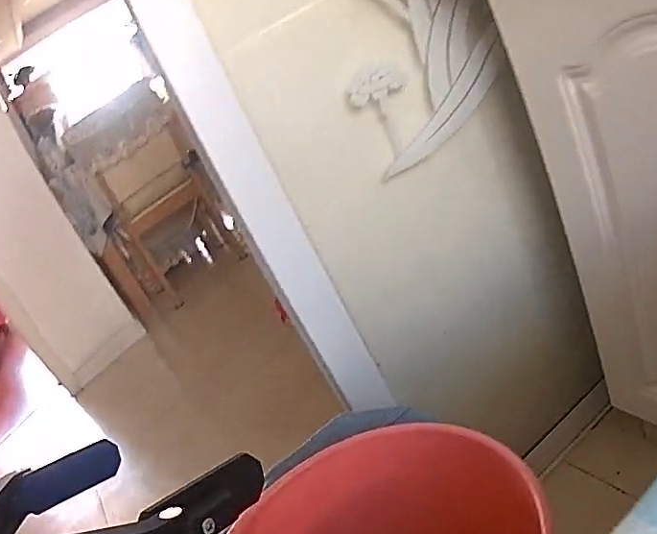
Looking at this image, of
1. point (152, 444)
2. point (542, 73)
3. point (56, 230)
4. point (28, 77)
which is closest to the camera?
point (542, 73)

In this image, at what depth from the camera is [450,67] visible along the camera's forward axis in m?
0.669

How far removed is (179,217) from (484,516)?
243.8 centimetres

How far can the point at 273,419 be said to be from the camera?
1.448 meters

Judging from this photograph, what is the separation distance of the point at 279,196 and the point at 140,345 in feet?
6.657

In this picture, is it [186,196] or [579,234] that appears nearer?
[579,234]

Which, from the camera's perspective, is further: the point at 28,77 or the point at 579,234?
the point at 28,77

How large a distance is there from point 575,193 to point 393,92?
237 millimetres

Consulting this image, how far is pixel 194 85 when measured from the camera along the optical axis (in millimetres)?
528

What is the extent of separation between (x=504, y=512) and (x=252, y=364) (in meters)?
1.477

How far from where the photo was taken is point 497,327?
0.784 meters

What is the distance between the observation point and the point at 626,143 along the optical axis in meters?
0.527

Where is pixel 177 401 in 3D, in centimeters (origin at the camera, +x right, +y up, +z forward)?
(-49.1, -40.4, 181.6)

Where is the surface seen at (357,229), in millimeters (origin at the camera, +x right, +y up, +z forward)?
(31, 43, 667)

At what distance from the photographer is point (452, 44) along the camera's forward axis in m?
0.661

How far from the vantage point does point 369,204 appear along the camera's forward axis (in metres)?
0.669

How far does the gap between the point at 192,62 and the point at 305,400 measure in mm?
1056

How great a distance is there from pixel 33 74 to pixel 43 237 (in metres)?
2.123

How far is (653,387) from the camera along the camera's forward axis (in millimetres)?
689

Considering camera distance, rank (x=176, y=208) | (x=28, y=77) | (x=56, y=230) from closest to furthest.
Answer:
(x=56, y=230)
(x=176, y=208)
(x=28, y=77)

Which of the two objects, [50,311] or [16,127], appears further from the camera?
[50,311]

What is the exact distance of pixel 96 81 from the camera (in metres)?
3.681

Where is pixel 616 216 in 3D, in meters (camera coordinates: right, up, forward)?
(0.310, 0.065, 0.596)
